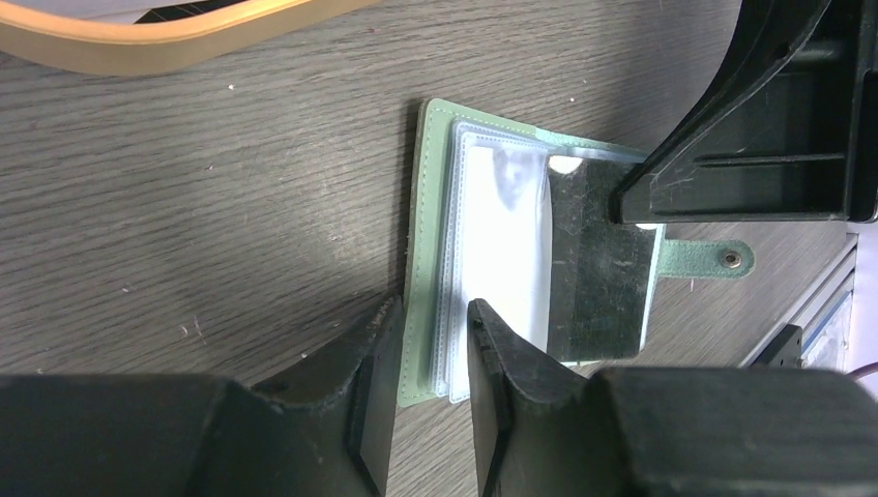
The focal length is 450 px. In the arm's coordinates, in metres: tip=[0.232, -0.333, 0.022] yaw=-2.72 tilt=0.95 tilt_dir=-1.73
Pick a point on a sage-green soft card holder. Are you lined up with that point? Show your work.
Sage-green soft card holder: pixel (686, 259)
Going straight down, the gripper lands at: (423, 302)
Gap right in the image: about 0.125 m
Gap up in the image: about 0.007 m
Image right, in the arm's axes = (cos(yaw), sin(yaw)) = (cos(-2.72), sin(-2.72)) = (-0.912, -0.409)
Image up, in the arm's axes = (-sin(yaw), cos(yaw)) = (0.409, -0.912)
Move = gap right * image right + gap up * image up = 0.125 * (-0.912, -0.409) + 0.007 * (0.409, -0.912) = (-0.111, -0.058) m
Target = tip + move = (0.232, -0.333) + (-0.111, -0.058) = (0.121, -0.391) m
Length of the move = sqrt((-0.111)^2 + (-0.058)^2) = 0.125 m
Lined up (within 0.02 m)? 0.125 >= 0.02, so no
